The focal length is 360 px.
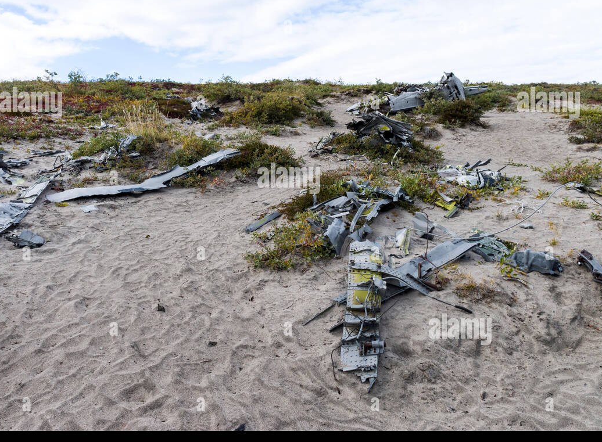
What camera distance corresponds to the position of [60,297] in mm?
4981

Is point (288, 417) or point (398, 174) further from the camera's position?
point (398, 174)

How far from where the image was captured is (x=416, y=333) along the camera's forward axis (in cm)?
414

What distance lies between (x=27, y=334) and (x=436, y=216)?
678 centimetres

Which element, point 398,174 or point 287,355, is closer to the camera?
point 287,355

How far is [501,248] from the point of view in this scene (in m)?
5.40

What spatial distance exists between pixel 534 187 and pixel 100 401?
30.3 ft

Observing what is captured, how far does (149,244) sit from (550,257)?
632 cm

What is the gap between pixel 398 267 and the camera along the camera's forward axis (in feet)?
16.7

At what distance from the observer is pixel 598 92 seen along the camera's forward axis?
71.1 feet

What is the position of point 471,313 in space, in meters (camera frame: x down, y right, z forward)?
(1.08, 2.00, 4.31)

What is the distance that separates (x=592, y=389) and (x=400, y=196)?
4634 mm

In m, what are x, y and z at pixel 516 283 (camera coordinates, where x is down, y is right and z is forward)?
(0.79, 2.73, 4.67)

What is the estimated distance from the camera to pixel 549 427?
319cm

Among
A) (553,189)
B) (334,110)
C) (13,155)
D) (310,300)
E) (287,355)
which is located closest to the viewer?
(287,355)

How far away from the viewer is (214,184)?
9514mm

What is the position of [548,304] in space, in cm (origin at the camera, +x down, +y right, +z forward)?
(98, 291, 436)

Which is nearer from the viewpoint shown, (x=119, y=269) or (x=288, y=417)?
(x=288, y=417)

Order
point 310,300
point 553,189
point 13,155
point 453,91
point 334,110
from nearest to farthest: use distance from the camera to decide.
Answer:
point 310,300 → point 553,189 → point 13,155 → point 453,91 → point 334,110

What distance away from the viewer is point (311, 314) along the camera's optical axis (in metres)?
4.69

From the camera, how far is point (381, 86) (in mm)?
23709

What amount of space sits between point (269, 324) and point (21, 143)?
12669 millimetres

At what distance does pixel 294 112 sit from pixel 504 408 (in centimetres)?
1542
